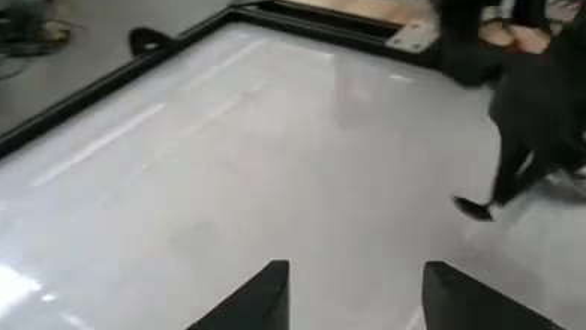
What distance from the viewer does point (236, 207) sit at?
0.474 meters

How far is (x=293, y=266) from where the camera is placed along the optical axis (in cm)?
41.1

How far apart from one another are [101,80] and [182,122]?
0.153 m

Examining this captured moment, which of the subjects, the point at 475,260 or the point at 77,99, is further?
the point at 77,99

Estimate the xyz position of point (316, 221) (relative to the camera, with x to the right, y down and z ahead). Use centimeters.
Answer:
(2.3, 5.3, 45.0)

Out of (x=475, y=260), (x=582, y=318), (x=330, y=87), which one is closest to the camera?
(x=582, y=318)

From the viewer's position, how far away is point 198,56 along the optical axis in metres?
0.726

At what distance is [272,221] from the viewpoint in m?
0.455

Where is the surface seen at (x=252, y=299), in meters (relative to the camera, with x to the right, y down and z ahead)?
(-0.007, 0.023, 0.083)

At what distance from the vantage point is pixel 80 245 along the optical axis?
45.5 cm

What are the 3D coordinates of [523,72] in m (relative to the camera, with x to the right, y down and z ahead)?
(0.149, -0.059, 0.310)

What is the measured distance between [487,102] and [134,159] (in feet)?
1.360

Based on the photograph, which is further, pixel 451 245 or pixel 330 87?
pixel 330 87

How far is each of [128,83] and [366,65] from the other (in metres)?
0.327

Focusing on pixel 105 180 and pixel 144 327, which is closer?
pixel 144 327

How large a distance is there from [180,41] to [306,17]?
0.205 metres

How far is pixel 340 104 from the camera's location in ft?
1.961

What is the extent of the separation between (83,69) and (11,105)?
41.5 centimetres

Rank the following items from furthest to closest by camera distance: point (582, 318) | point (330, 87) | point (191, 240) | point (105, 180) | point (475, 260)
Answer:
point (330, 87), point (105, 180), point (191, 240), point (475, 260), point (582, 318)

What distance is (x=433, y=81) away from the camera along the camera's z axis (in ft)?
2.021

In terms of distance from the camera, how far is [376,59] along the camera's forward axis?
0.675m

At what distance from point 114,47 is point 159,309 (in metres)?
2.749

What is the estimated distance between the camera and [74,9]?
332.8cm
